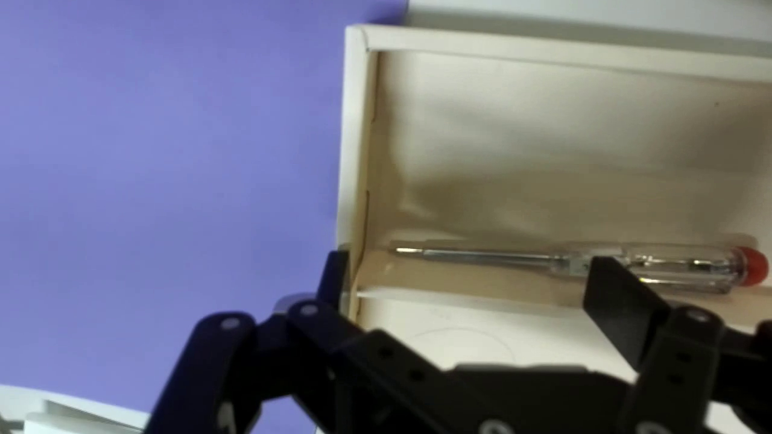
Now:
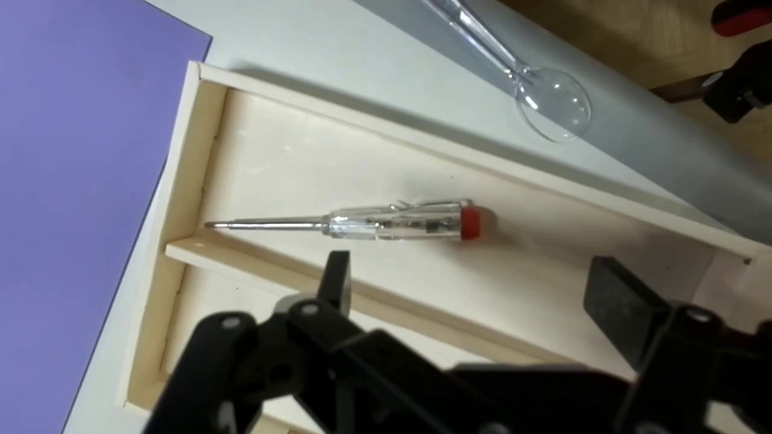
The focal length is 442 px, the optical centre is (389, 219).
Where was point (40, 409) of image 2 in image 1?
hidden
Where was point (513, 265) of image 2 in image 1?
out of view
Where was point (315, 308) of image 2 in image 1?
on the gripper
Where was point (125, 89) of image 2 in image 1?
out of view
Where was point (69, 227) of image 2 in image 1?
[294, 68]
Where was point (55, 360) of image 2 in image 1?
[310, 264]
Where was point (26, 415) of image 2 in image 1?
hidden
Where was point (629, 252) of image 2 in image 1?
out of view
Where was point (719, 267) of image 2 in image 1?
out of view
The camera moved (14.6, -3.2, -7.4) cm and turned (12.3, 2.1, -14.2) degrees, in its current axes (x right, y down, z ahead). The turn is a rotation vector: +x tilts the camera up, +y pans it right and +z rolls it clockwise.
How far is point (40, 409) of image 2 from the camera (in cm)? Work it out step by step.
Same point in image 1: hidden, so can't triangulate
Estimated depth: about 26.9 cm
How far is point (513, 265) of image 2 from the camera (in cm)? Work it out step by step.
Same point in image 1: out of view, so can't triangulate
Estimated depth: about 21.8 cm
